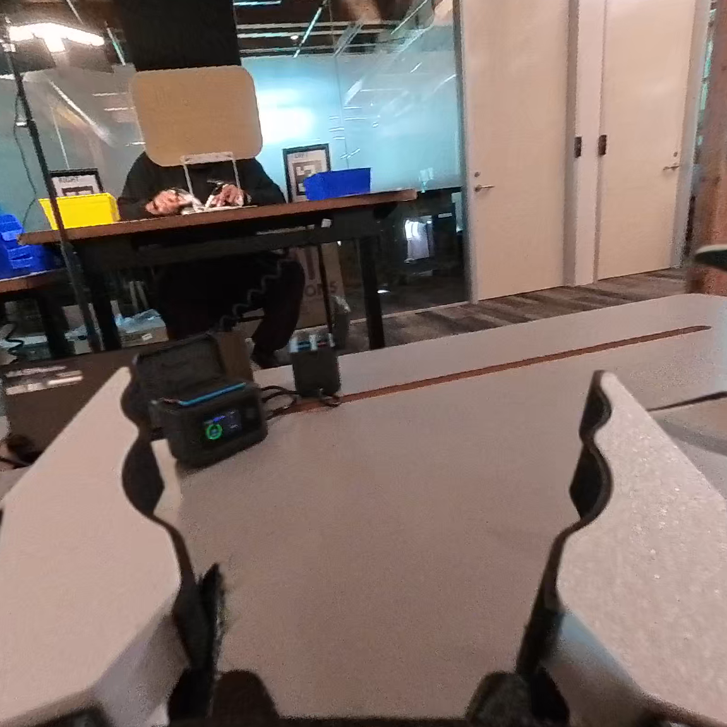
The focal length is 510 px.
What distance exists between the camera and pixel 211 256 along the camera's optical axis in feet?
5.377

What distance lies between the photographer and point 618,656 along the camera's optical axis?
59 millimetres

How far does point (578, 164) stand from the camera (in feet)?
14.259

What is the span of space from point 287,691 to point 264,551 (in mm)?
97

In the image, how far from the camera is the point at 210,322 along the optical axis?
181.7cm

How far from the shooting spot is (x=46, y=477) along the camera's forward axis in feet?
0.289

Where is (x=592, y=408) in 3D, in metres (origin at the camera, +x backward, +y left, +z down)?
(-0.119, -0.054, 0.012)

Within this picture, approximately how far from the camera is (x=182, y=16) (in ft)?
4.575

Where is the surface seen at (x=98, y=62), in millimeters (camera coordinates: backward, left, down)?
(-1553, 756, -842)

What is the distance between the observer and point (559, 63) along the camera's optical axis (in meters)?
4.182

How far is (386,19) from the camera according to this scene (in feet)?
12.490

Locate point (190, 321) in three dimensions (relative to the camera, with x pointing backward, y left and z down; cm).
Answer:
(-193.1, 64.5, -13.9)

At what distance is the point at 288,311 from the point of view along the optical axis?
2.305 m
